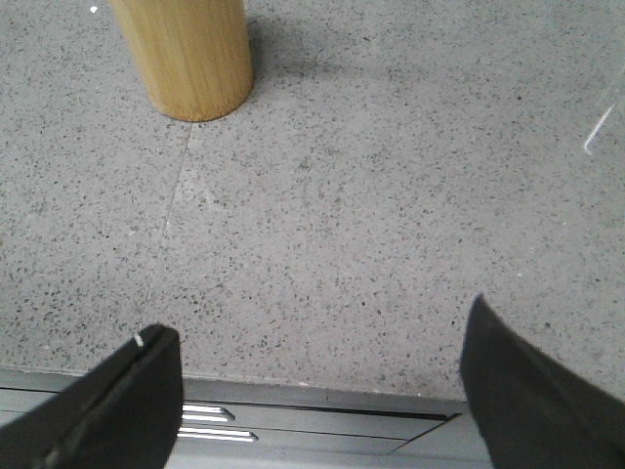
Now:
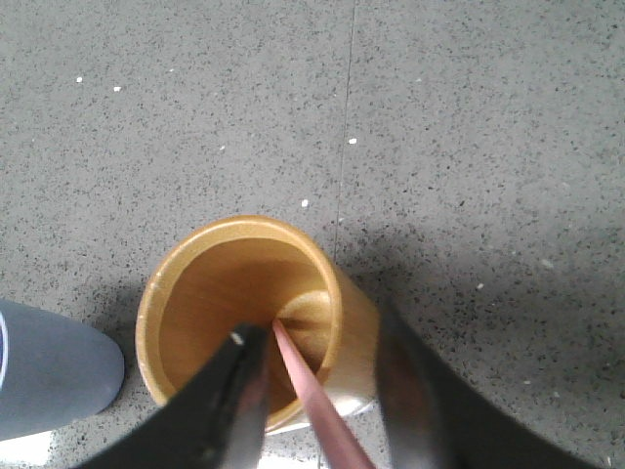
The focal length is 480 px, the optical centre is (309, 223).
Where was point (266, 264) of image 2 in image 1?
out of view
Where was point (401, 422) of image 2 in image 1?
on the gripper
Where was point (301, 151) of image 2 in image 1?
out of view
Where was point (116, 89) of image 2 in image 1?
out of view
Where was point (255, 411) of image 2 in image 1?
on the gripper
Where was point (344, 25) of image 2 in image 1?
out of view
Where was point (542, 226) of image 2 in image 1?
[366, 20]
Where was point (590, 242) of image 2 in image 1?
[395, 30]
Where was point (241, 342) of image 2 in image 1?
on the gripper
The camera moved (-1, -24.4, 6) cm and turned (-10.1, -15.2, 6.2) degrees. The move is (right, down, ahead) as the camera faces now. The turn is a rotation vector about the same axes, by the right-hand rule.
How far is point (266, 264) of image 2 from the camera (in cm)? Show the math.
In image 1: out of view, so can't triangulate
Estimated depth: about 23.1 cm
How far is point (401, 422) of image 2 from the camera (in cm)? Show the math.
In image 1: it moves with the camera, so can't triangulate
Estimated depth: about 8.8 cm
